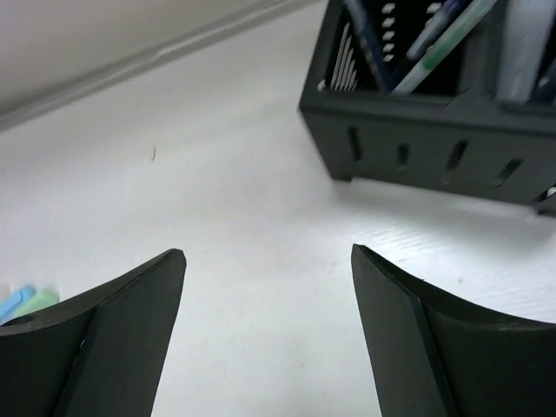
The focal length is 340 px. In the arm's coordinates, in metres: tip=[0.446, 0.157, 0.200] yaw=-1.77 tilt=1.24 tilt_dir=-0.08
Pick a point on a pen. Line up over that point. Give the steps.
Pen: at (435, 54)
Spot straight below the gripper: (335, 294)
Offset right in the image ~ 0.091 m
Offset up in the image ~ 0.127 m
Image right, in the arm's axes = (cos(yaw), sin(yaw)) = (cos(-1.77), sin(-1.77)) = (-0.198, -0.980)
Image up, in the arm's axes = (-sin(yaw), cos(yaw)) = (0.980, -0.198)
Move = offset right * image right + offset up * image up = 0.091 * (-0.198, -0.980) + 0.127 * (0.980, -0.198) = (0.106, -0.114) m
Goal = tip + move = (0.446, 0.157) + (0.106, -0.114) = (0.552, 0.043) m
Distance to move = sqrt(0.106**2 + (-0.114)**2) = 0.156 m
Lined up before moving (within 0.02 m)? 0.156 >= 0.02, so no
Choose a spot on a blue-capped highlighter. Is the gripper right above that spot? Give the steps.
Blue-capped highlighter: at (20, 295)
Spot straight below the gripper: (335, 294)
Offset right in the image ~ -0.352 m
Offset up in the image ~ 0.009 m
Image right, in the arm's axes = (cos(yaw), sin(yaw)) = (cos(-1.77), sin(-1.77)) = (-0.198, -0.980)
Image up, in the arm's axes = (-sin(yaw), cos(yaw)) = (0.980, -0.198)
Move = offset right * image right + offset up * image up = -0.352 * (-0.198, -0.980) + 0.009 * (0.980, -0.198) = (0.079, 0.343) m
Goal = tip + move = (0.446, 0.157) + (0.079, 0.343) = (0.525, 0.500) m
Distance to move = sqrt(0.079**2 + 0.343**2) = 0.352 m
Lined up (within 0.02 m)? 0.352 >= 0.02, so no
